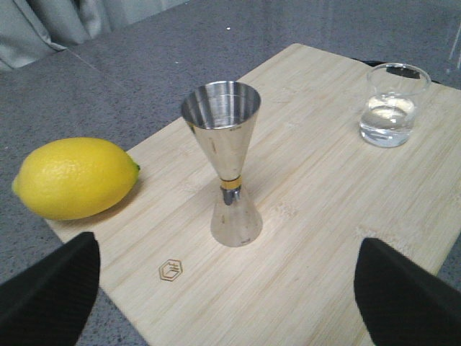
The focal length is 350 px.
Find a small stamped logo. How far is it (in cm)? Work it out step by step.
Location: (170, 271)
Edges: (158, 270), (182, 270)
Apparent size = 182 - 158 = 24 px
Actual size: about 1.7 cm
Depth = focal length * actual size / apparent size = 350 * 1.7 / 24 = 24.8 cm
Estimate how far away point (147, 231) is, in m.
0.285
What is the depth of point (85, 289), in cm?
10.1
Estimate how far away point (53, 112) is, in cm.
45.8
